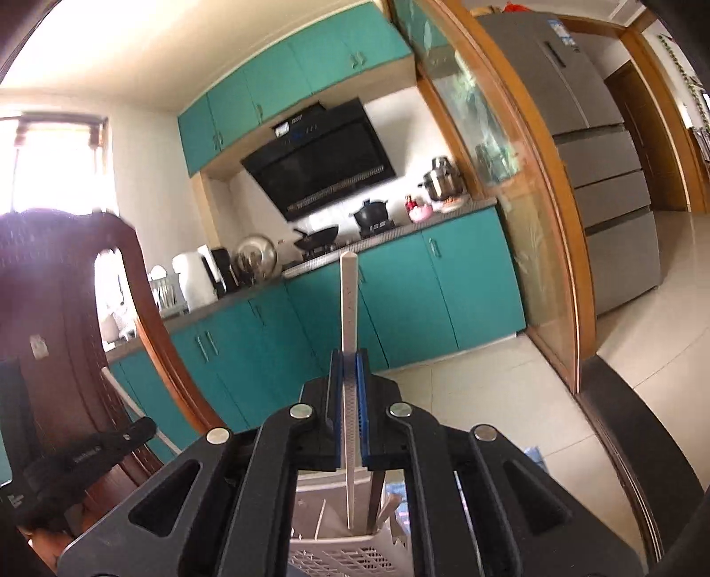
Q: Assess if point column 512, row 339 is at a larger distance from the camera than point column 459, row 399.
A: Yes.
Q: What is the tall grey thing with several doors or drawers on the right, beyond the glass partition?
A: It is a refrigerator.
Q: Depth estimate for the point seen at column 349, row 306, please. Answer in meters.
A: 0.11m.
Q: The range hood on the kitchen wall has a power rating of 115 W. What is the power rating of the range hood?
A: 115 W
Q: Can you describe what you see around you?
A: I'm looking at a kitchen with teal cabinets, a dark range hood, and pots and appliances along the counter. A wood-framed glass partition and a grey refrigerator are on the right, and a dark wooden chair back is on the left. In front of me, a long pale stick stands upright between my gripper's fingers, above a white plastic basket.
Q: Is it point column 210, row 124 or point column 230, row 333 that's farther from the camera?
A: Point column 210, row 124.
